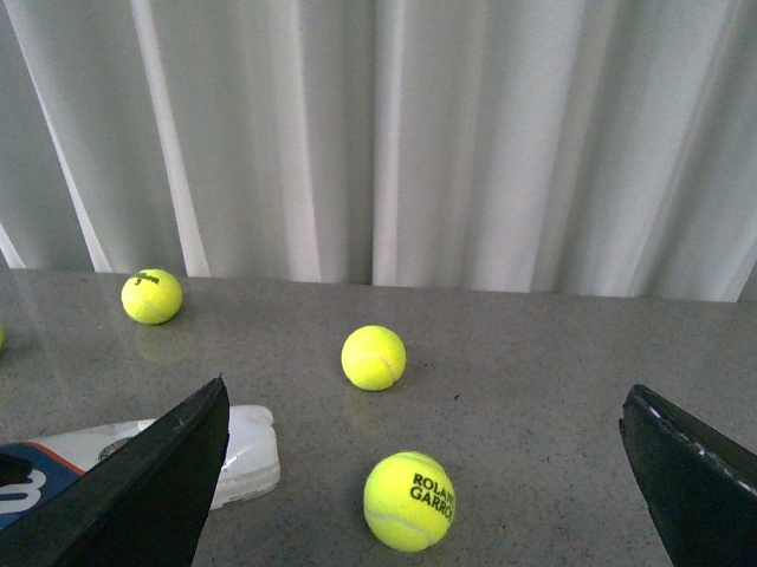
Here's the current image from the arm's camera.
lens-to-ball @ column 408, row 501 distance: 32.4cm
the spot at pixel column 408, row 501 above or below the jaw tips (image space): below
